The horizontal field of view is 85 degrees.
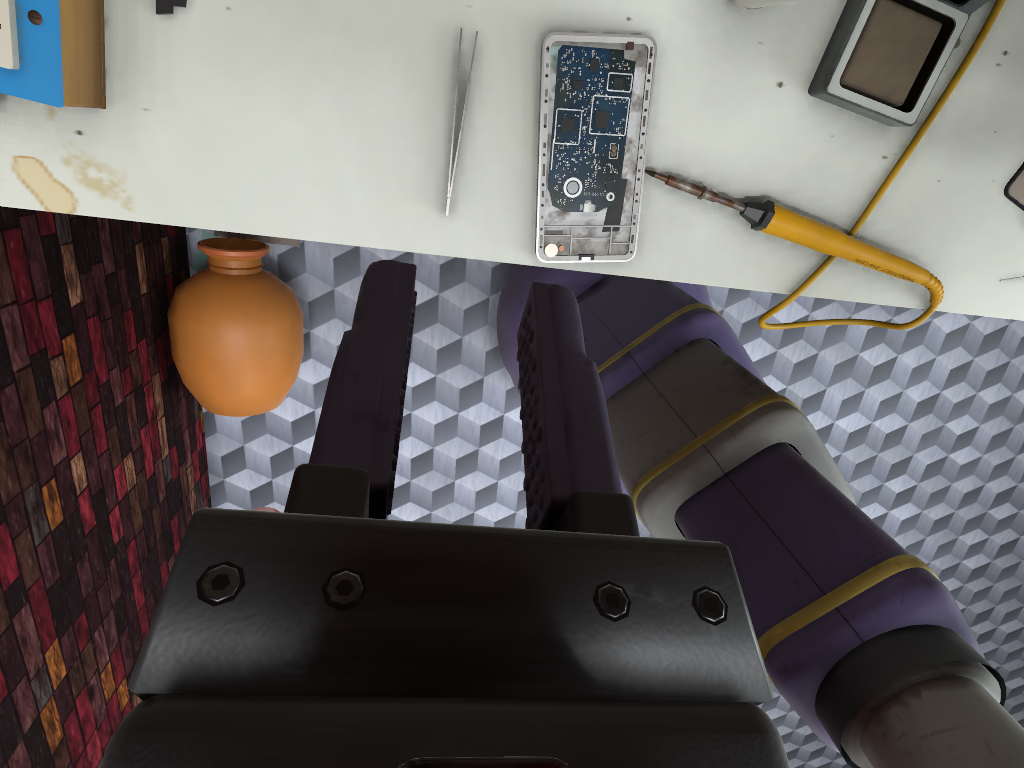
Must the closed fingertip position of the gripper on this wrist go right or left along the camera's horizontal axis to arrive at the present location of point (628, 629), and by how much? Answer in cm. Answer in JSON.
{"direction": "right", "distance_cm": 2.3}

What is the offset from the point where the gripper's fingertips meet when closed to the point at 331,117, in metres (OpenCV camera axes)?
(-0.109, -0.157, 0.243)

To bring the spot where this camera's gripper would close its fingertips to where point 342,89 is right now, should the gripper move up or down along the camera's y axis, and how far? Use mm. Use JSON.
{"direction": "up", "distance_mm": 172}

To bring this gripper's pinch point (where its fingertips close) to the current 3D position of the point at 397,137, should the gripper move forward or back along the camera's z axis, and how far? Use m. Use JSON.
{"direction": "forward", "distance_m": 0.252}

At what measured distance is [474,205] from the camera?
1.327 ft

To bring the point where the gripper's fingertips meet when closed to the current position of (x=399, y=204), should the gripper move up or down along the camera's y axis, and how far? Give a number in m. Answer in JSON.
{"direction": "up", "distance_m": 0.108}

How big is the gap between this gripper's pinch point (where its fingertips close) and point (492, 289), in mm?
1096

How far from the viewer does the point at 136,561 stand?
3.260ft

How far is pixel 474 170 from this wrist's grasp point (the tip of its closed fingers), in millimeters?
297

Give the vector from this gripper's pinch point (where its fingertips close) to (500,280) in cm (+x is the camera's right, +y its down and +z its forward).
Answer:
(-1.5, -20.2, 107.4)

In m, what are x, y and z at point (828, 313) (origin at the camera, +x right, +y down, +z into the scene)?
(0.746, -0.166, 1.327)

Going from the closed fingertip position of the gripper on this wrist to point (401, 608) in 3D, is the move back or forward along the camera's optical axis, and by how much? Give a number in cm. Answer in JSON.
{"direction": "back", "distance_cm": 6.6}

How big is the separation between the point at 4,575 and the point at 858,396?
1.683m

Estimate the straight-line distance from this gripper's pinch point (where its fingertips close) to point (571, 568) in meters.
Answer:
0.074

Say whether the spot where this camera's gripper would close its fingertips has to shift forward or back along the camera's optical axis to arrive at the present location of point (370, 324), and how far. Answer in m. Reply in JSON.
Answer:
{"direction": "back", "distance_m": 0.024}

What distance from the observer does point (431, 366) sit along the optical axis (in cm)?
126.5

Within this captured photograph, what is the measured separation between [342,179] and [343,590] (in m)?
0.377

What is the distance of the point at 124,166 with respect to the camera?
36.9 cm

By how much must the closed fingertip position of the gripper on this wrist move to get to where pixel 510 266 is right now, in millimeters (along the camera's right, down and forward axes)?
(6, -230, 1064)

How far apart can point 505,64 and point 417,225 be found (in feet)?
0.395
